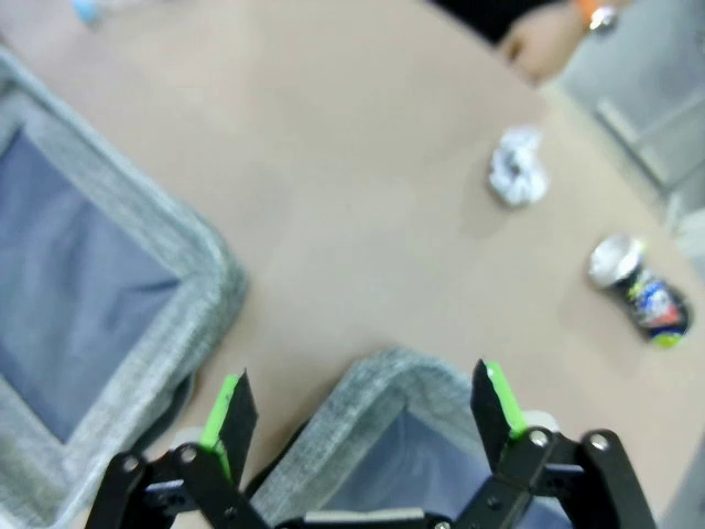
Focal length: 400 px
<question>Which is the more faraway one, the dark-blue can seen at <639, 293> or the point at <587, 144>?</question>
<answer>point at <587, 144></answer>
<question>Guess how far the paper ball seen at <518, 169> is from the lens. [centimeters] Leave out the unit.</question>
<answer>27.2</answer>
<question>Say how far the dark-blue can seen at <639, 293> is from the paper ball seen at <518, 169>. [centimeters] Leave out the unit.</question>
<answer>14.3</answer>
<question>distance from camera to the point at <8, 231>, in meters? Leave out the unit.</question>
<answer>0.229</answer>
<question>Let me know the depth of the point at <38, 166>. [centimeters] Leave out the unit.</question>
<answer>23.7</answer>
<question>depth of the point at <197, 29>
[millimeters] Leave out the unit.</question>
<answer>278</answer>
